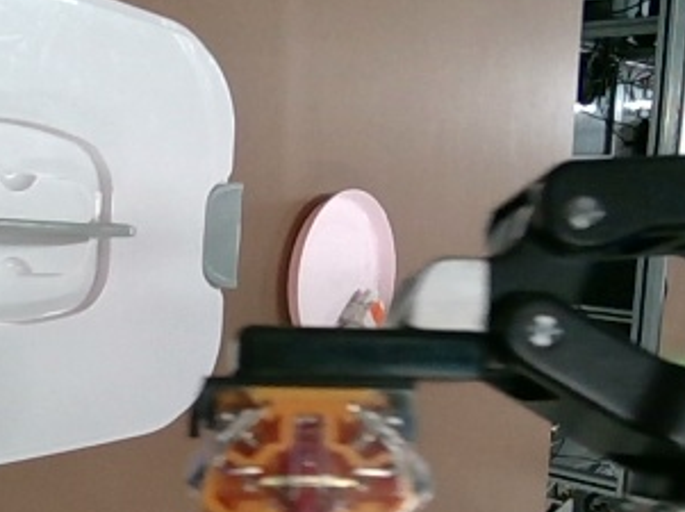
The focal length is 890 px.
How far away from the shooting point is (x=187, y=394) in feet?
1.733

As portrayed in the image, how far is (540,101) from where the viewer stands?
4.446ft

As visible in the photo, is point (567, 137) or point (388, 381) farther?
point (567, 137)

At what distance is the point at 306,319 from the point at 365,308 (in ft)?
0.330

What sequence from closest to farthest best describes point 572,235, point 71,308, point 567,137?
point 572,235, point 71,308, point 567,137

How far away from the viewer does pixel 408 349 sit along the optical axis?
0.154 meters

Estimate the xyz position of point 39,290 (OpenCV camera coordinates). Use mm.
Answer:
(-152, 17, 431)

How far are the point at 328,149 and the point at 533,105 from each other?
535mm

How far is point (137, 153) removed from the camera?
0.480 m

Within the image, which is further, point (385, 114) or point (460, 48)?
point (460, 48)

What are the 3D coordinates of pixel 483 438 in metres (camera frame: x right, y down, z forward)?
(0.204, 0.267, 1.297)

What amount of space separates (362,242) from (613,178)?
777mm

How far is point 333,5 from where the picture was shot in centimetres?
89.2

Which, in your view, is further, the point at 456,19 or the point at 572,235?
the point at 456,19

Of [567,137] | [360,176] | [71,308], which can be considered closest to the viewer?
[71,308]

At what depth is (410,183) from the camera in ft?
3.448

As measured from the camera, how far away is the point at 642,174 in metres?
0.179

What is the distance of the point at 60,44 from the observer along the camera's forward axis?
1.412 feet

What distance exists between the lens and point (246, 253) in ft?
2.646

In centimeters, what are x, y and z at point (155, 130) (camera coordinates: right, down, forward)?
(-10.4, -6.9, 49.0)

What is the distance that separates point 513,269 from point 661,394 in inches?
1.37

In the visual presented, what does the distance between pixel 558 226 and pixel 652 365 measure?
0.102 ft

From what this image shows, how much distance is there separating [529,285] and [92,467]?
56.6 cm
